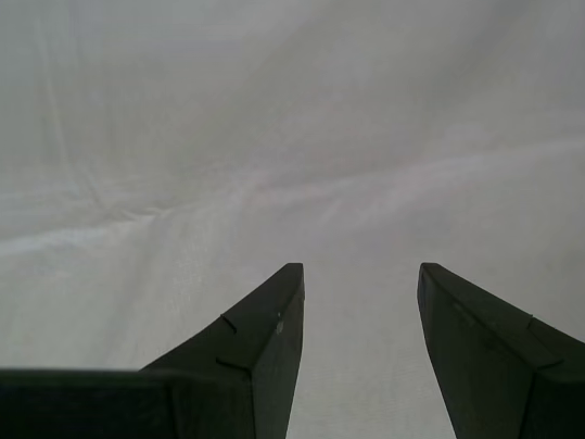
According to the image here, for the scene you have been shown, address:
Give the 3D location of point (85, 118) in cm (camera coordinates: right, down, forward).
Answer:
(-12.6, -6.1, 26.6)

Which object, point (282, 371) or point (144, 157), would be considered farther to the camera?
point (144, 157)

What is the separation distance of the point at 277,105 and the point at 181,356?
213mm

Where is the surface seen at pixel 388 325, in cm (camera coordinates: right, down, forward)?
(5.4, 6.0, 24.0)

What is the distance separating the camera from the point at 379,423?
0.24 meters

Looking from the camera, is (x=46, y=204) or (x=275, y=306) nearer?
(x=275, y=306)

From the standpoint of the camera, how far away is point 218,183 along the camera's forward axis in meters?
0.26

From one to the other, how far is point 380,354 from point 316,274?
0.06 m

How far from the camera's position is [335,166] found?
0.819ft

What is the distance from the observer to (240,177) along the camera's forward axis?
254 millimetres

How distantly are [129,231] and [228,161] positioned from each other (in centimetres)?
7.2

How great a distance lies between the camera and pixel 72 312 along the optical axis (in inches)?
10.15

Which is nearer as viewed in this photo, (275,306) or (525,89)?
(275,306)

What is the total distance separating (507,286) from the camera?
0.24 m

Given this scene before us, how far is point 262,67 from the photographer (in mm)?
258

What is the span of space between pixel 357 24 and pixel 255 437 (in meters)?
0.25

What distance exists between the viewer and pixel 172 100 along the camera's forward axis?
262 mm

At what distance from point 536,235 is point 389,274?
0.09 m

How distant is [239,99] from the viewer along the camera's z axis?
258 millimetres

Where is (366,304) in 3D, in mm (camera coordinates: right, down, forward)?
(42, 49, 242)

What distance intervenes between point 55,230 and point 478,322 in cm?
25.8
